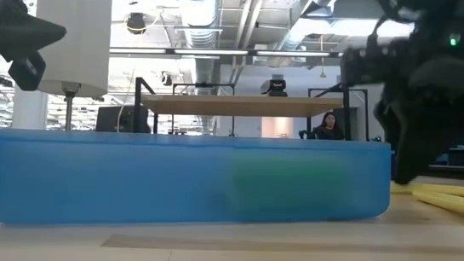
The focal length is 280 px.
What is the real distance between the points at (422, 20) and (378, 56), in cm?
6.7
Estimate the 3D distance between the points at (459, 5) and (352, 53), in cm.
9.4
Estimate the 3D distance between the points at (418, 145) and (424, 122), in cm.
2.1
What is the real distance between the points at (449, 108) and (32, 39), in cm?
46.4
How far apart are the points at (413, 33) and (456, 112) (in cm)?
9.1
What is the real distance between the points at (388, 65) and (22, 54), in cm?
44.2
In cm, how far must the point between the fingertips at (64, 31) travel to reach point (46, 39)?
2.5
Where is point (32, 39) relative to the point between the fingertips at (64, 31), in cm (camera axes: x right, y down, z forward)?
-4.0, 1.2, -0.4
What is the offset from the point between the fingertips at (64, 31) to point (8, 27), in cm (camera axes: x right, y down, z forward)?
-5.5, 0.5, -3.1
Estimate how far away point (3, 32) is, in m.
0.347
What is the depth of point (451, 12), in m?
0.251
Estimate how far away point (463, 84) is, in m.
0.190
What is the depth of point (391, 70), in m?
0.269
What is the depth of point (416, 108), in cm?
23.4
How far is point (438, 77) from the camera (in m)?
0.196
